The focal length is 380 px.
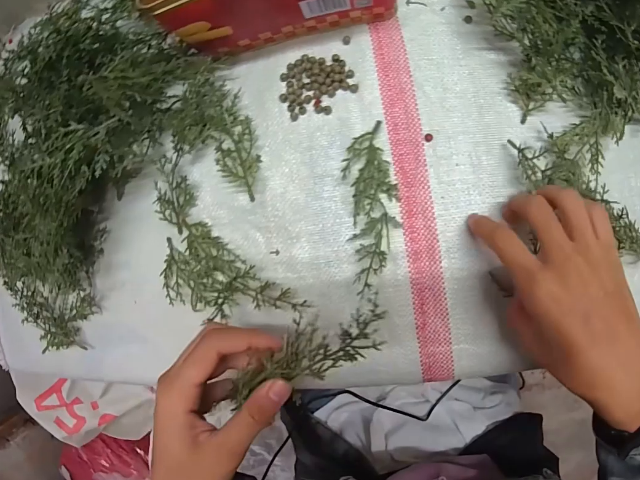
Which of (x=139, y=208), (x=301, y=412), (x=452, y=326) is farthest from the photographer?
(x=301, y=412)

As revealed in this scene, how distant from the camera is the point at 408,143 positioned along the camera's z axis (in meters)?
0.302

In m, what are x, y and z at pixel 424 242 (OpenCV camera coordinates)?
(0.085, 0.001, 0.302)

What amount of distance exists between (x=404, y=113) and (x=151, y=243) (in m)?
0.260

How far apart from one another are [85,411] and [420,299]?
32.66 inches

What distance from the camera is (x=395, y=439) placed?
37.3cm

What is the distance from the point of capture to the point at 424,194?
11.87 inches

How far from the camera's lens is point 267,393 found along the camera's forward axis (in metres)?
0.213

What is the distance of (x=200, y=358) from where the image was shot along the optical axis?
0.704 feet

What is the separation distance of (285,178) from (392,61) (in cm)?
13.8

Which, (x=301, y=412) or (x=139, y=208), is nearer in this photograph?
(x=139, y=208)

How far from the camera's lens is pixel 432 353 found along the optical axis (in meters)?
0.305

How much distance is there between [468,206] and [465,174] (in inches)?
1.06

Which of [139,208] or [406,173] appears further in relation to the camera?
[139,208]

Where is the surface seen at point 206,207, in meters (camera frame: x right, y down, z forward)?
(-0.101, -0.030, 0.326)

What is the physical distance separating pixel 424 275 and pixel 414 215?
0.051 metres

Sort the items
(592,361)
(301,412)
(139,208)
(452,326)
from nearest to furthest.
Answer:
(592,361), (452,326), (139,208), (301,412)

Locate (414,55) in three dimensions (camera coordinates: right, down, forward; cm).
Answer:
(7.8, -16.3, 29.5)

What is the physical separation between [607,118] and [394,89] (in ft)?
0.598

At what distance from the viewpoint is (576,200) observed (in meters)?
0.209

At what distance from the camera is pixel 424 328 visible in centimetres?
30.4

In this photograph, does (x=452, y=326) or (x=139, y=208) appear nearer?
(x=452, y=326)

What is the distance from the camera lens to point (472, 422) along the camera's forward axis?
1.244 feet
